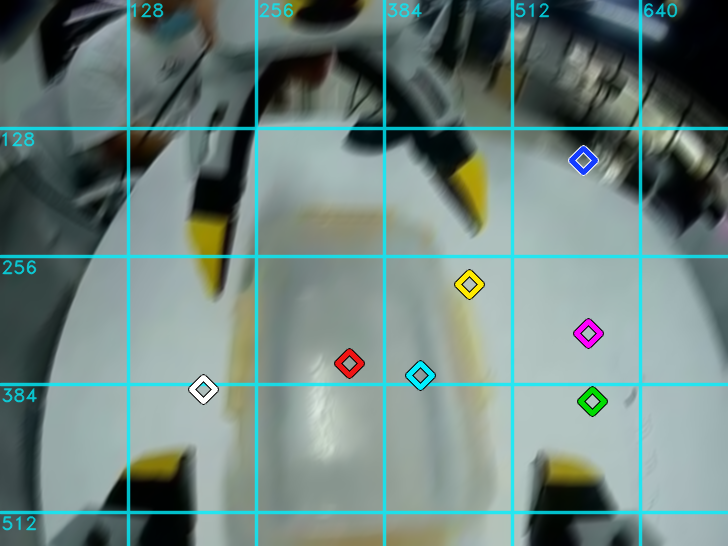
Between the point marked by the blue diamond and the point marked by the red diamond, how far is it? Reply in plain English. Measured point to point, the point marked by the red diamond and the point marked by the blue diamond are 434.1 cm apart.
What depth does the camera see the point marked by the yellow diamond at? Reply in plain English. The point marked by the yellow diamond sits 25.9 cm from the camera.
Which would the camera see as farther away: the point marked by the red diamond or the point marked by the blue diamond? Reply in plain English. From the camera's viewpoint, the farther of the point marked by the red diamond and the point marked by the blue diamond is the point marked by the blue diamond.
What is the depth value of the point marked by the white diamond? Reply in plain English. The distance between the lens and the point marked by the white diamond is 17.4 cm.
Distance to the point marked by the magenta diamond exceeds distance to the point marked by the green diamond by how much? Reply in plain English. Seen from the camera, the point marked by the magenta diamond lies further off than the point marked by the green diamond by about 4.7 cm.
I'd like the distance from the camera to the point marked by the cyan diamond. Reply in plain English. Looking through the camera, the point marked by the cyan diamond is about 19.5 cm away.
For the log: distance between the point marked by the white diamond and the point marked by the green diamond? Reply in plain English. Measured point to point, the point marked by the white diamond and the point marked by the green diamond are 33.4 cm apart.
